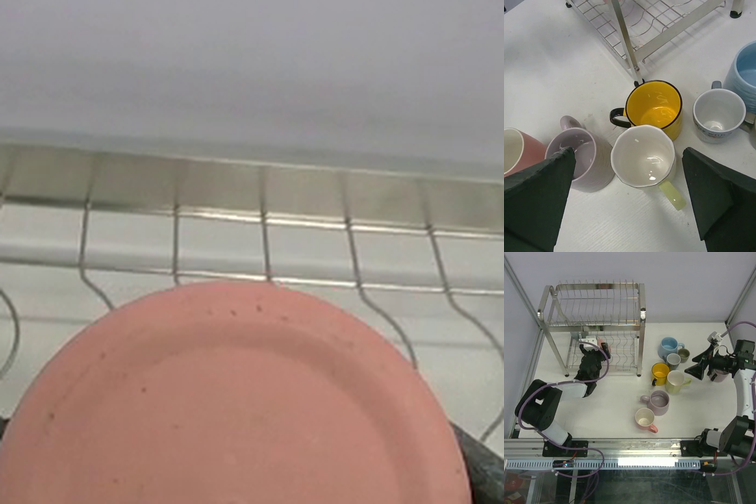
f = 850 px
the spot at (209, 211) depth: 37.9 cm
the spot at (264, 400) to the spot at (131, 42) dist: 38.6 cm
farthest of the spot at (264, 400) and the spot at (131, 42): The spot at (131, 42)
